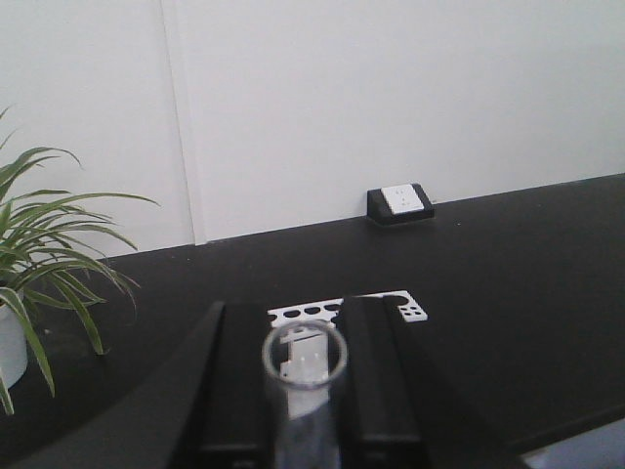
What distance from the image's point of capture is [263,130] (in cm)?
109.2

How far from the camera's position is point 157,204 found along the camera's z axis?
1.045 metres

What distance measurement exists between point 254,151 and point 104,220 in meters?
0.353

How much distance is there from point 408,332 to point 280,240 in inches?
39.93

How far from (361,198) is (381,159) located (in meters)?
0.110

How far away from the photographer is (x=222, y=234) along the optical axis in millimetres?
1140

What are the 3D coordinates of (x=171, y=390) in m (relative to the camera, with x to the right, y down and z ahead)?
(-0.022, 0.029, 0.081)

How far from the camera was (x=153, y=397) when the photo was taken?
0.260 feet

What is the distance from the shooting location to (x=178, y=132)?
1.034 meters

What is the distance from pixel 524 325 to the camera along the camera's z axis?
75.5cm

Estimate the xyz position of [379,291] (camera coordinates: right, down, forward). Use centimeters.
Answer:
(13.9, 14.1, 87.3)

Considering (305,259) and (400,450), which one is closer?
(400,450)

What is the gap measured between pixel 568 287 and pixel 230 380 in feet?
3.000

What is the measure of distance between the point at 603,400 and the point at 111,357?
2.195 feet

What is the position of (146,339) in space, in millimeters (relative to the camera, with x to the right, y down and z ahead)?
(-245, 199, 765)

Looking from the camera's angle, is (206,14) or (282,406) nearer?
(282,406)

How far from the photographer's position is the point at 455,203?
1293 mm

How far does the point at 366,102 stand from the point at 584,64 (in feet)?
2.117

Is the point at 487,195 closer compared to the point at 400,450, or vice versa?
the point at 400,450

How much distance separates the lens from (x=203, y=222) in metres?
1.113

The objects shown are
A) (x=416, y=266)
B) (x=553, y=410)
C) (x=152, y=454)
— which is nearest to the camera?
(x=152, y=454)

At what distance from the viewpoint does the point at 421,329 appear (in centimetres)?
75.4

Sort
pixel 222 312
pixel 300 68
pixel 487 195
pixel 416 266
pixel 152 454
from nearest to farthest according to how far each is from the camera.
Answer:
pixel 152 454, pixel 222 312, pixel 416 266, pixel 300 68, pixel 487 195
